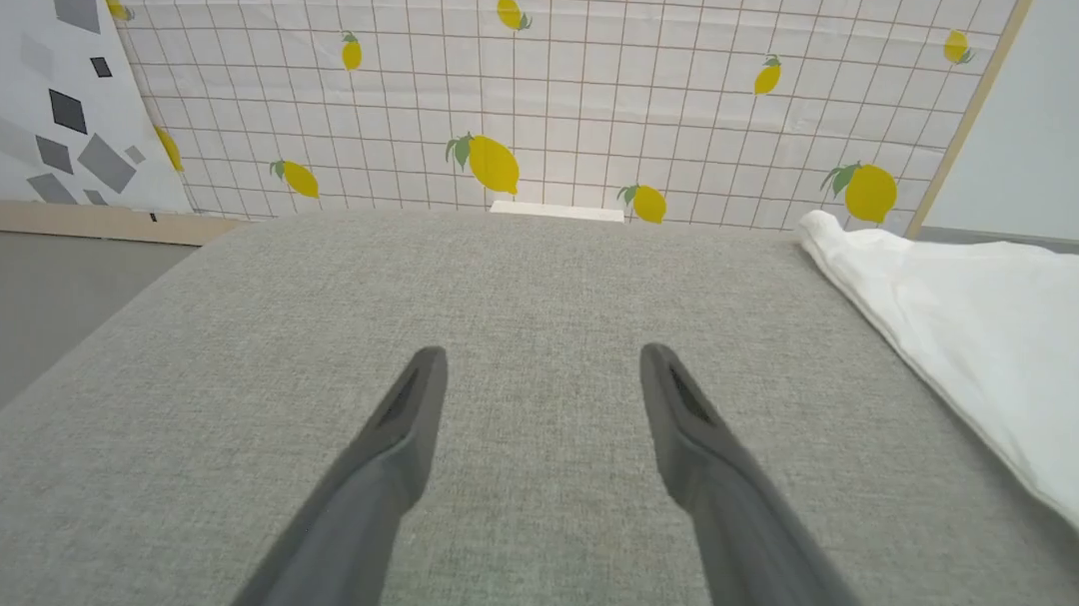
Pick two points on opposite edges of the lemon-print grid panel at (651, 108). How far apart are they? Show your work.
Actual size ≈ 126.3 cm
Endpoints: (147, 108), (966, 108)
Size in the image = 966 - 147 = 819 px
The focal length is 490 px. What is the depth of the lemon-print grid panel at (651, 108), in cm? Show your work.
Depth = focal length · actual size / size in the image = 490 · 126.3 / 819 = 75.6 cm
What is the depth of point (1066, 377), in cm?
19.2
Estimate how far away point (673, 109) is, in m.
0.716
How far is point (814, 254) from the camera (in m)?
0.275
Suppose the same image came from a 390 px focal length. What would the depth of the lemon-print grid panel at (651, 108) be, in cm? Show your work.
Depth = focal length · actual size / size in the image = 390 · 126.3 / 819 = 60.1 cm
